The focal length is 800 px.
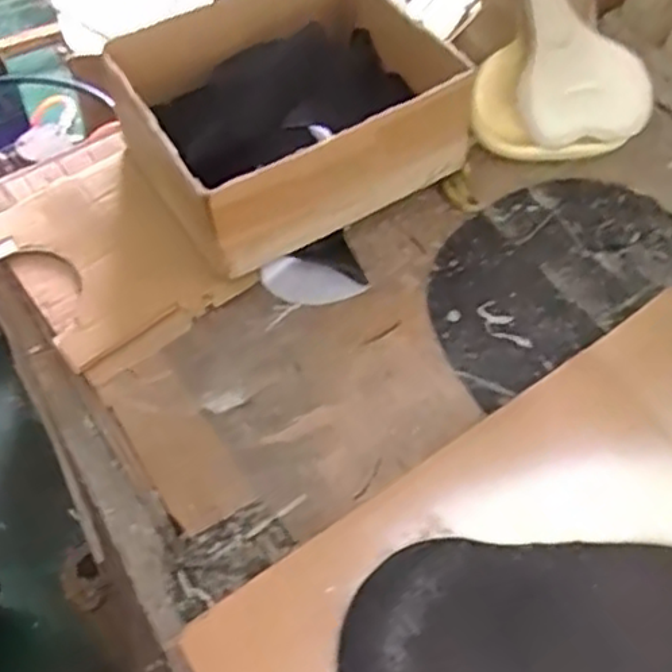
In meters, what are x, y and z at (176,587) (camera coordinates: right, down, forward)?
(-0.144, 0.225, 0.722)

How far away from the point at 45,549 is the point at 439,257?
101.7 cm

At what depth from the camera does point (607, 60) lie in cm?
96.1

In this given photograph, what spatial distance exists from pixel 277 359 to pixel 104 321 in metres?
0.190

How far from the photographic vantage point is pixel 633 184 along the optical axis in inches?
38.93

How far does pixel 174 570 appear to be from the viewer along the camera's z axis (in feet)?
2.386

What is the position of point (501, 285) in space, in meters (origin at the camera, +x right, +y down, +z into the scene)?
(0.181, -0.056, 0.887)

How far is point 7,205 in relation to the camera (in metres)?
0.969

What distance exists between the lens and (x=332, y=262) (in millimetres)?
879

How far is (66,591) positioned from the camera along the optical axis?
1468 mm

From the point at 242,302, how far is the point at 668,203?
0.526m

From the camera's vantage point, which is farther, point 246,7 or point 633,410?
point 246,7

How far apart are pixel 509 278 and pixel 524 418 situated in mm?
173

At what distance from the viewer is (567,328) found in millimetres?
856

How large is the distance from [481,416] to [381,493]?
0.132 meters

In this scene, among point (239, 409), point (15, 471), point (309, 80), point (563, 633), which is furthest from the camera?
point (15, 471)

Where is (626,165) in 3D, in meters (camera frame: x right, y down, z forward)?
(0.360, -0.212, 1.002)

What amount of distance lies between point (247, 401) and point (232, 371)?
37 mm

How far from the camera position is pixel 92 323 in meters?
0.848

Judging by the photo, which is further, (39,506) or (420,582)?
(39,506)

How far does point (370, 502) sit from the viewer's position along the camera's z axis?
74.5cm

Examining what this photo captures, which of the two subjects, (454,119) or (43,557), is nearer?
(454,119)

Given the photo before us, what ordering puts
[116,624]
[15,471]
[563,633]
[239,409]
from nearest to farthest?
[563,633], [239,409], [116,624], [15,471]
